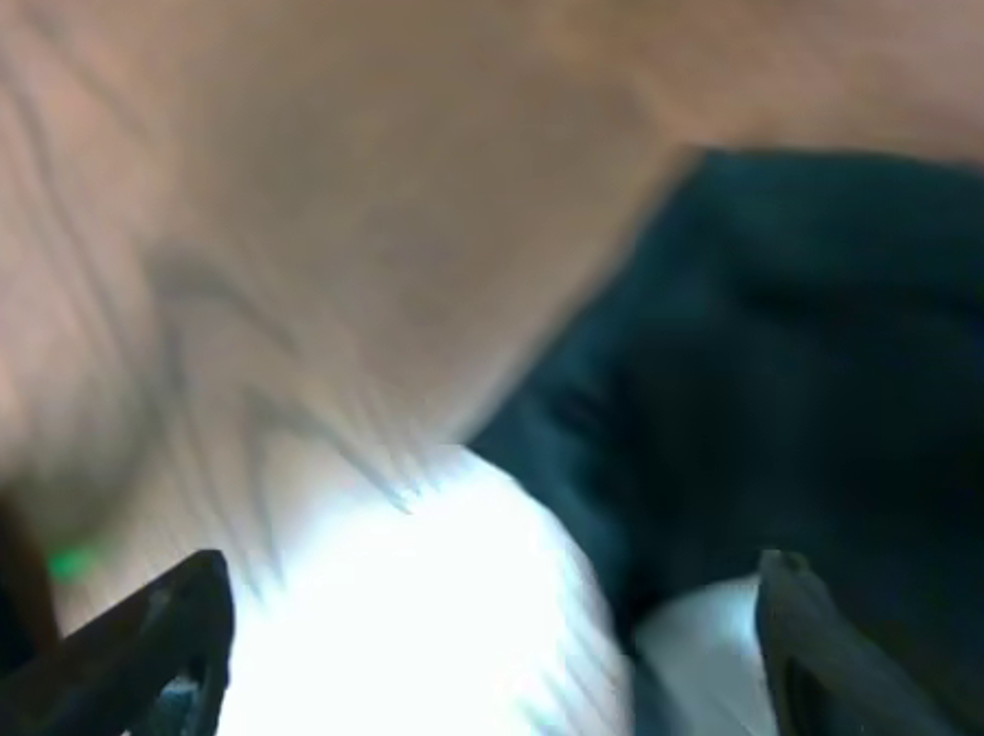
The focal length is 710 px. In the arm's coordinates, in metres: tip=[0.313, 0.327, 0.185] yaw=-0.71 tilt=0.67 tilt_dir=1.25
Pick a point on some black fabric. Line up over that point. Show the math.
Black fabric: pixel (842, 384)
Spot straight below the gripper: (634, 522)
Offset right in the picture ≈ 0.079 m
Offset up in the picture ≈ 0.052 m
Picture right, in the arm's axes = (cos(yaw), sin(yaw)) = (cos(-0.71), sin(-0.71)) = (0.758, -0.652)
Picture up, in the arm's axes = (-sin(yaw), cos(yaw)) = (0.652, 0.758)
Move = offset right × picture right + offset up × picture up = 0.079 × (0.758, -0.652) + 0.052 × (0.652, 0.758) = (0.094, -0.012) m
Goal = tip + move = (0.313, 0.327) + (0.094, -0.012) = (0.407, 0.315) m
Distance to move = √(0.094² + (-0.012)²) = 0.095 m
Already lined up (within 0.02 m)? 0.095 ≥ 0.02, so no
